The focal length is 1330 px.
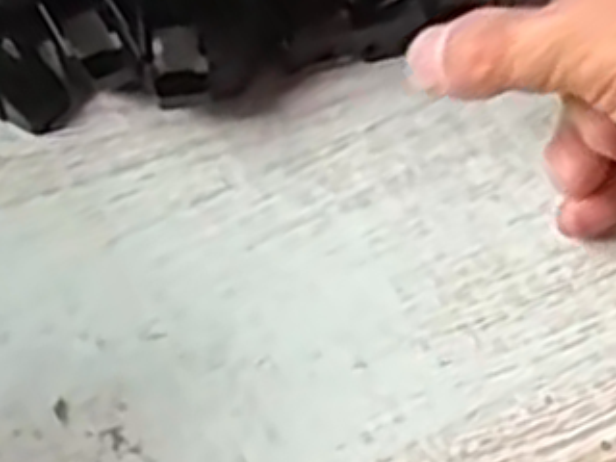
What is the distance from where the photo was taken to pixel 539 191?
41.1 centimetres

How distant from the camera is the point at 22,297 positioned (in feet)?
1.274

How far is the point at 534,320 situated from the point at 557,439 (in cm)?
3.7

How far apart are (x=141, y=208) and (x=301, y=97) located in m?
0.065

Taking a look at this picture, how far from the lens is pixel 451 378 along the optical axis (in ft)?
1.255

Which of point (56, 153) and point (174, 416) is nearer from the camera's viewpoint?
point (174, 416)

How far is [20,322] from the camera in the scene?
1.261 feet

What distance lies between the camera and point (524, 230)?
406mm

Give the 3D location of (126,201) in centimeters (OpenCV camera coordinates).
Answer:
(-5.6, -0.9, 40.4)

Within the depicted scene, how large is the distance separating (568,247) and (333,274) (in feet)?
0.231

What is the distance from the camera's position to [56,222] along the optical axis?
400 mm

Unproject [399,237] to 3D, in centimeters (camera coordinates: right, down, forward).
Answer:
(2.7, 0.2, 40.3)

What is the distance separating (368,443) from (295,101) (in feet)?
0.384

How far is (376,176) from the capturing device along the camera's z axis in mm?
414

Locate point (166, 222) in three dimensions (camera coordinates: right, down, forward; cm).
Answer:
(-4.3, -0.3, 40.1)

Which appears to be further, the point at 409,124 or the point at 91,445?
the point at 409,124

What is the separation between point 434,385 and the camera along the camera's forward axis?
38.1 cm

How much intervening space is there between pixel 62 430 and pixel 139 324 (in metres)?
0.039

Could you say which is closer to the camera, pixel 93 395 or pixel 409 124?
pixel 93 395

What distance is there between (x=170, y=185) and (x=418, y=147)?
0.079m

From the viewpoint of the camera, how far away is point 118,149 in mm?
414
